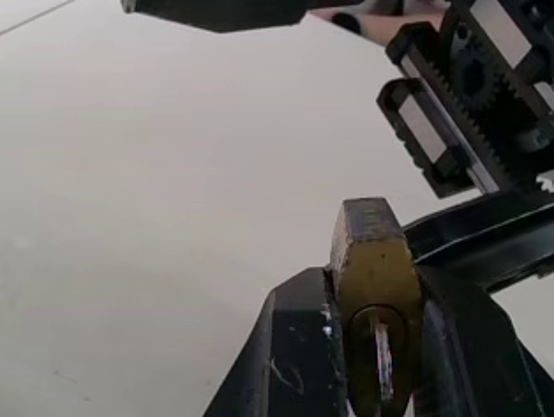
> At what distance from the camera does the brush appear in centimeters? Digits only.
brush not found
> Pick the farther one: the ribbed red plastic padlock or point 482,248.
not in this picture
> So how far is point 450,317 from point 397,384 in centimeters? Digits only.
1.2
